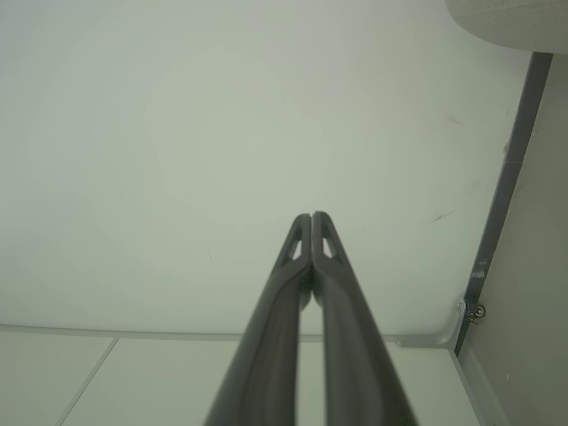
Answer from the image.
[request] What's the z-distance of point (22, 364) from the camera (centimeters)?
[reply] approx. 103.7 cm
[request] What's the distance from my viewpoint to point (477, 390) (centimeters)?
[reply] approx. 85.9 cm
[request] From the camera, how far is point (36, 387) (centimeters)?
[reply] approx. 95.7 cm
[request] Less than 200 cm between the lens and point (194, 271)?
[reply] yep
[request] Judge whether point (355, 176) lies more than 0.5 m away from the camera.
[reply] yep
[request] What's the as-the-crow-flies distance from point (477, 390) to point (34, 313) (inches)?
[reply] approx. 63.7 in
